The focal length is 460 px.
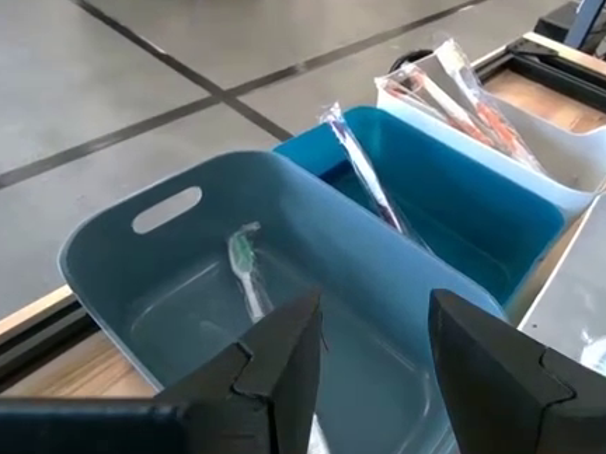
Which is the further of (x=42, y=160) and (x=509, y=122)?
(x=42, y=160)

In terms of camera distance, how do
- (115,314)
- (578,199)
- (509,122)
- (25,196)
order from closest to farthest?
(115,314)
(578,199)
(509,122)
(25,196)

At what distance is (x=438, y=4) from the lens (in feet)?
11.244

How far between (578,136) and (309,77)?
2.131 metres

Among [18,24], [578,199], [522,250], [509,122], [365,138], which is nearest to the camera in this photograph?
[578,199]

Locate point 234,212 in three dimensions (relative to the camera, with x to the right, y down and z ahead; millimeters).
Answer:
(-45, -10, 312)

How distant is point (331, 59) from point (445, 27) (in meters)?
1.078

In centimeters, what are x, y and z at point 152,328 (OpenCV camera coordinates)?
(-9.1, 6.2, 28.0)

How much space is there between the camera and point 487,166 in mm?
331

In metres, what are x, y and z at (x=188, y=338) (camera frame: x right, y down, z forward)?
(-0.069, 0.068, 0.278)

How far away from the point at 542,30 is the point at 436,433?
85.91 inches

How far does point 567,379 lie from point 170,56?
2.619 m

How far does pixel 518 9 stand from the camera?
3600mm

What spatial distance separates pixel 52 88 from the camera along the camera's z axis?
2.094m

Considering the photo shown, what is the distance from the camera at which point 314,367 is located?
9.2 cm

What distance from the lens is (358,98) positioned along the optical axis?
228.7cm

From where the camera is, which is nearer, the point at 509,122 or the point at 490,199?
the point at 490,199

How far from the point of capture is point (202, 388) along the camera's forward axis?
62 millimetres

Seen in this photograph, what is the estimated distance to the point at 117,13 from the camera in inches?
107.90

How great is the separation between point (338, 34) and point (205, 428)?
307.6 centimetres

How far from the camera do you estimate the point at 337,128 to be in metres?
0.343

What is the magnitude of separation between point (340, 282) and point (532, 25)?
384.8 cm

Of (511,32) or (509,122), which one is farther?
(511,32)
